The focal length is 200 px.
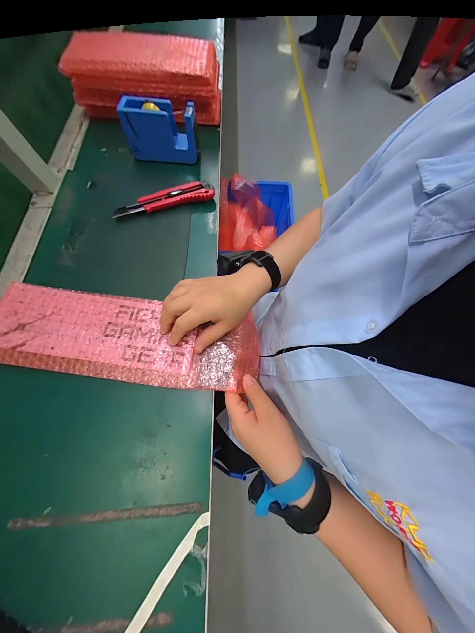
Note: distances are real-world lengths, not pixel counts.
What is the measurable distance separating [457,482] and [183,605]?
0.284 metres

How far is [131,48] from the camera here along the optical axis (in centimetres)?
38.5

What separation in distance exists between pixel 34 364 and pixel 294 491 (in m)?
0.354

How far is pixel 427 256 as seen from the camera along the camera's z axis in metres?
0.126

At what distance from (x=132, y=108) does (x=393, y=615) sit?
734 mm

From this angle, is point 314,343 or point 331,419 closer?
point 331,419

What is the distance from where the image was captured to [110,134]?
434mm

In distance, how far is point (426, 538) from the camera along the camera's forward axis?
12.6cm

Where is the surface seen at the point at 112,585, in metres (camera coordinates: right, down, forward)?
(-0.136, 0.293, 0.218)

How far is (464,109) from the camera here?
5.81 inches

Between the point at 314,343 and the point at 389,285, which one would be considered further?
the point at 314,343

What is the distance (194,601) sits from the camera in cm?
20.6

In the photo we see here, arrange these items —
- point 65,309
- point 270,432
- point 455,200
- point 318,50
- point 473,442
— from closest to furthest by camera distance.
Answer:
point 473,442
point 455,200
point 270,432
point 65,309
point 318,50

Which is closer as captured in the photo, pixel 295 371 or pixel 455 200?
pixel 455 200

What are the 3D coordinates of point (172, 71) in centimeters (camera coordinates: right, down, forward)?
(-12.4, -46.5, 38.1)

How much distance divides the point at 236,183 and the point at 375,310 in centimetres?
95.3

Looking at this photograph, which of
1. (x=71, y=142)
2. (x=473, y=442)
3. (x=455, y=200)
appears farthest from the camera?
(x=71, y=142)

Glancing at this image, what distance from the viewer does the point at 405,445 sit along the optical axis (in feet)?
0.427

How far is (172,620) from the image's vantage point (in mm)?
199

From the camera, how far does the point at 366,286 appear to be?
0.173 metres

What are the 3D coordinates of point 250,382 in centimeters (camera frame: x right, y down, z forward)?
(1.7, 8.7, 26.3)

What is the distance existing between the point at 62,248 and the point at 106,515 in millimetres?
377

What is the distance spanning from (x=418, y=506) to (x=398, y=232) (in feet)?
0.627
